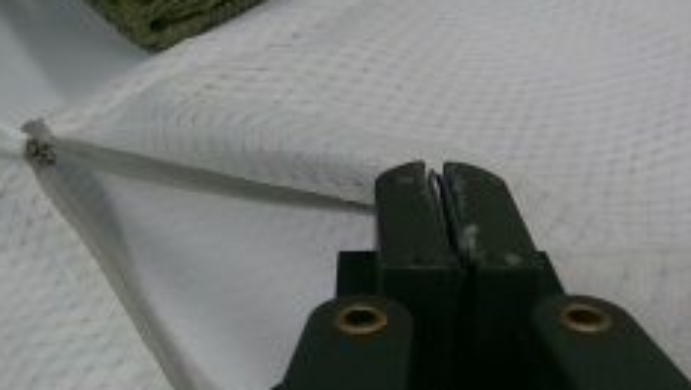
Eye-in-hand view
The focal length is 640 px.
[request] When you look at this photo, can you tell me which of the two, the point at (282, 296) or the point at (19, 51), is positioned farther away from the camera that took it? Reply in plain English.
[reply] Between the point at (282, 296) and the point at (19, 51), the greater distance from the camera belongs to the point at (19, 51).
[request] is the camera less than 7.7cm away from the point at (222, 350)
Yes or no?
[reply] no
[request] I'd like to know which is nearer the camera: the point at (134, 166) or the point at (90, 93). Reply in plain English.
[reply] The nearer to the camera, of the point at (134, 166) and the point at (90, 93), is the point at (134, 166).
